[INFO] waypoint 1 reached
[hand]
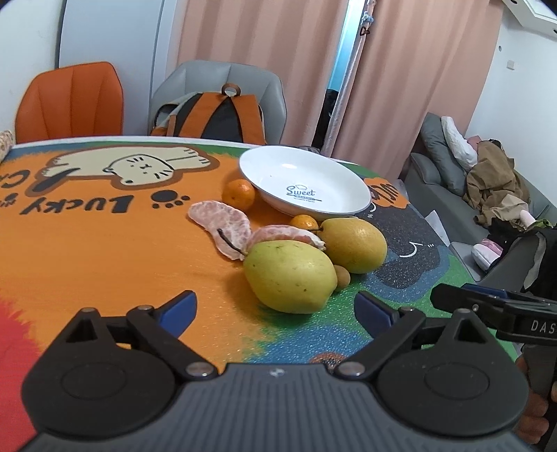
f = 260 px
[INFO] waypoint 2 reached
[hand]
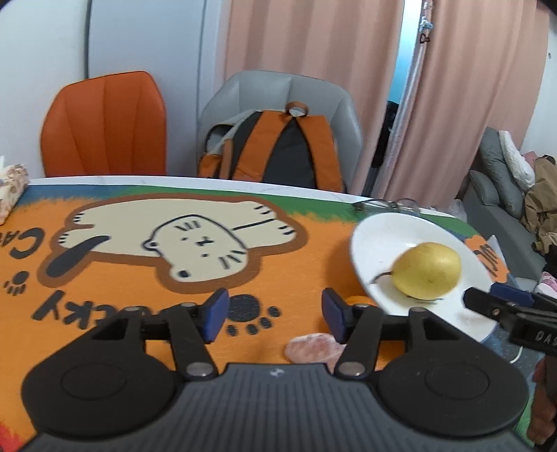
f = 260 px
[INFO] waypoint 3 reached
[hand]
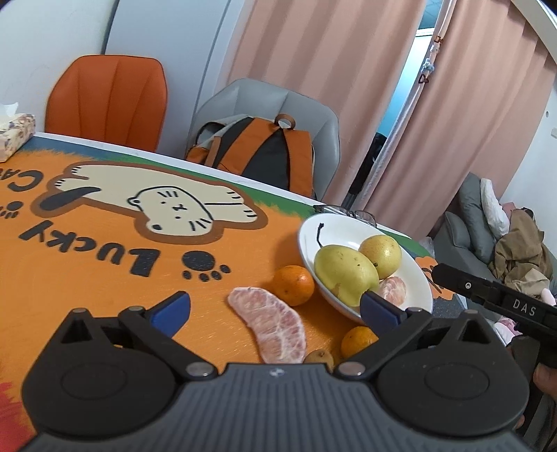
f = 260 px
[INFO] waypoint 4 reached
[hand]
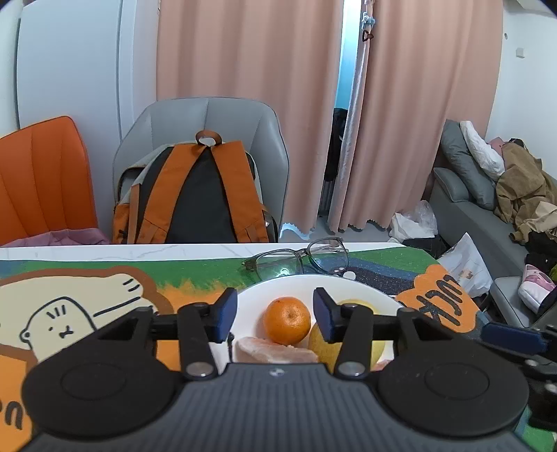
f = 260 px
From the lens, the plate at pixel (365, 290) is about 9.5 inches away.
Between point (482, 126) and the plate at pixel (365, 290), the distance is 92.5 inches.
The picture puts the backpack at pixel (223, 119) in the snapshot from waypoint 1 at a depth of 28.2 inches.
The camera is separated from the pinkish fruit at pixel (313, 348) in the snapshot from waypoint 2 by 7.5 inches.
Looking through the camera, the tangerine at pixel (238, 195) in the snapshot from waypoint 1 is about 12.1 inches away.
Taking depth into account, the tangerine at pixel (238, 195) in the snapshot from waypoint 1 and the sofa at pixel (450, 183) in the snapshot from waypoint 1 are 78.2 inches apart.
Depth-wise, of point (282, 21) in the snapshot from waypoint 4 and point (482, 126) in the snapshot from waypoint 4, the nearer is point (282, 21) in the snapshot from waypoint 4.
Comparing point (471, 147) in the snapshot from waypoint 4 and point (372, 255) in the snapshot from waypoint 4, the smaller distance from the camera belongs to point (372, 255) in the snapshot from waypoint 4.
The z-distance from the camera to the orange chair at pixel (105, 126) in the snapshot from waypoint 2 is 28.0 inches.
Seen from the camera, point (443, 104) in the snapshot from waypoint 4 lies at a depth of 53.6 inches.
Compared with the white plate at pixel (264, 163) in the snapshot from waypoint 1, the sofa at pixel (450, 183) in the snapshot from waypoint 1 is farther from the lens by 49.2 inches.
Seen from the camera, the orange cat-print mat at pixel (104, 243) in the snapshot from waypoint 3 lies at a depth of 9.3 inches.
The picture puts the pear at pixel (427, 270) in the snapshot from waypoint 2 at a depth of 8.7 inches.
